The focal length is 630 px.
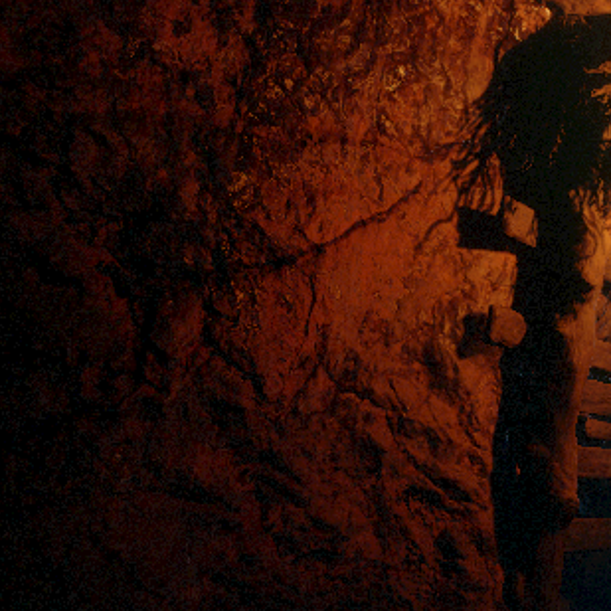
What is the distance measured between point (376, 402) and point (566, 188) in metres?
1.89

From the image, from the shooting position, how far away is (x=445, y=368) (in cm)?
393

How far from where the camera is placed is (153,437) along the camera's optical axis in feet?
9.77

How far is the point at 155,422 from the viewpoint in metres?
2.97

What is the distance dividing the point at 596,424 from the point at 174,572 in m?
3.23

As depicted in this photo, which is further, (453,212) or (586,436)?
(586,436)

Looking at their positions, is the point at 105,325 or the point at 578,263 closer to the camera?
the point at 105,325

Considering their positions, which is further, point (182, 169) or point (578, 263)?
point (578, 263)

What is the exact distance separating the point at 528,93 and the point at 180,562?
3.64 metres

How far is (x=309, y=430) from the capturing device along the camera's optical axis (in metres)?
3.58

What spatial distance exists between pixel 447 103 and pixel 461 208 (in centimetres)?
68

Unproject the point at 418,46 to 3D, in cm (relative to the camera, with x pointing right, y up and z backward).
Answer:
(71, 159, -386)

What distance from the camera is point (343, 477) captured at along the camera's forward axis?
12.3ft

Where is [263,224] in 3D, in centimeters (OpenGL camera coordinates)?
(-19, 40, -322)

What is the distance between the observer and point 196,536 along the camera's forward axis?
3236 millimetres

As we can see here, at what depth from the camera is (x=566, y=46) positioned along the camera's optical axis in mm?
4116

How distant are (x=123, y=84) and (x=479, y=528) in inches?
125

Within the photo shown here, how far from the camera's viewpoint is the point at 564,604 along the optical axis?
492cm

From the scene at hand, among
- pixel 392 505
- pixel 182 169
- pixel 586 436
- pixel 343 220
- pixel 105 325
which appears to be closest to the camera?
pixel 105 325

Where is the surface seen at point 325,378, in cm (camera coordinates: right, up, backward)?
(12, -41, -354)

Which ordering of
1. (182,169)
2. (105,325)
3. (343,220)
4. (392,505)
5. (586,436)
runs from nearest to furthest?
(105,325), (182,169), (343,220), (392,505), (586,436)

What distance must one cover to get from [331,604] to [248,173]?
249 cm

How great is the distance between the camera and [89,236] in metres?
2.82
